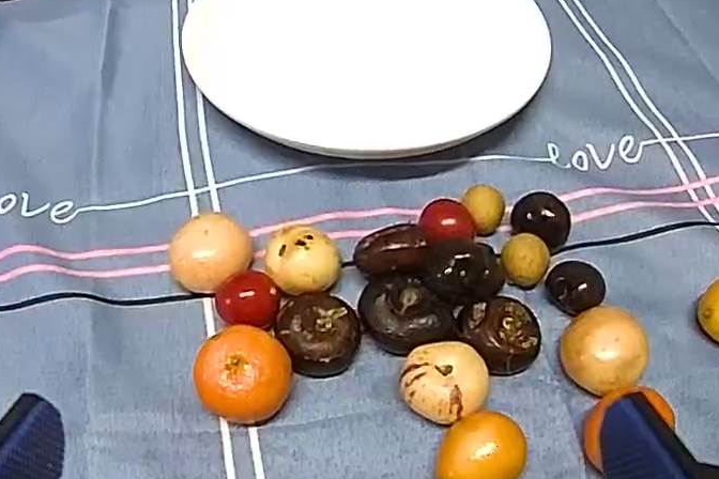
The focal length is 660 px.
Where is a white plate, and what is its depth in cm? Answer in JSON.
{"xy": [367, 44], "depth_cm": 47.1}
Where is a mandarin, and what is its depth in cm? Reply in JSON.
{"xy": [242, 374], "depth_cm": 28.7}
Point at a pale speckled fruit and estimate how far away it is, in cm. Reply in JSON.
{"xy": [445, 380], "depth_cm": 28.8}
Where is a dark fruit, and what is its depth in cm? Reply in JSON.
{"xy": [318, 334], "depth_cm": 31.6}
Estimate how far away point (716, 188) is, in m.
0.380
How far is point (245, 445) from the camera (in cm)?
29.8
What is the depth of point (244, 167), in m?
0.404
